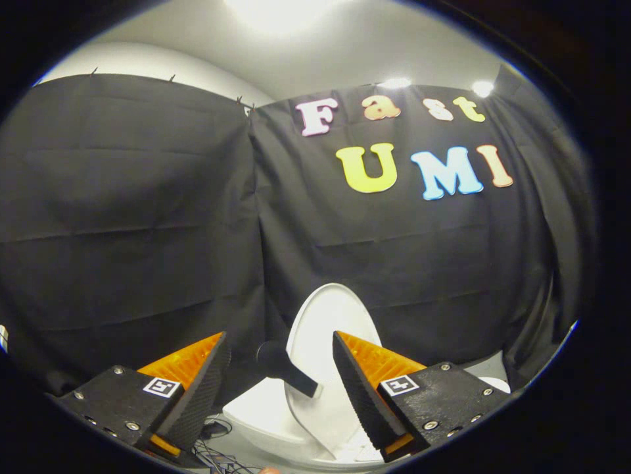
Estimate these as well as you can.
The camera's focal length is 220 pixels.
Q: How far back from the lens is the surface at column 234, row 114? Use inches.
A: 49.2
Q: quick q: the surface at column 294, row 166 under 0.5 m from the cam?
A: No.
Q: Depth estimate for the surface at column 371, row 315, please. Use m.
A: 1.051
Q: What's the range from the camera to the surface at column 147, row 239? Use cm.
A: 62.8
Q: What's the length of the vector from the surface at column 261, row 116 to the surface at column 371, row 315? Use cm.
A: 166.7
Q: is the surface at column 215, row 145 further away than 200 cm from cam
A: No.
